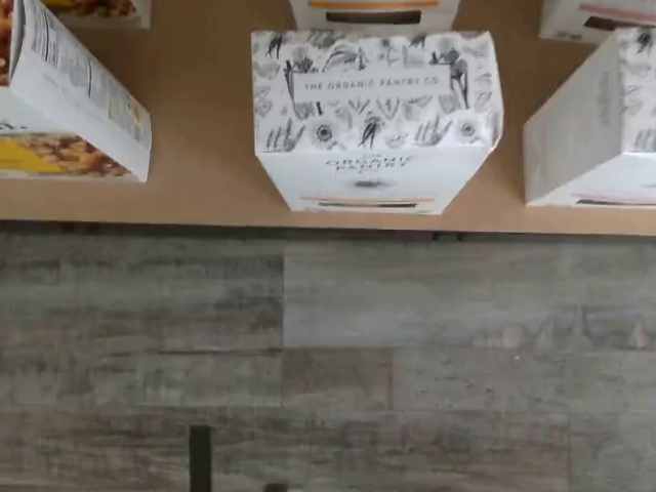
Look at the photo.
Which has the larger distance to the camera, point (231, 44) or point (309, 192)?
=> point (231, 44)
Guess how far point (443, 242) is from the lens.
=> 55.5 cm
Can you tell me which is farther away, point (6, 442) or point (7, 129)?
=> point (6, 442)
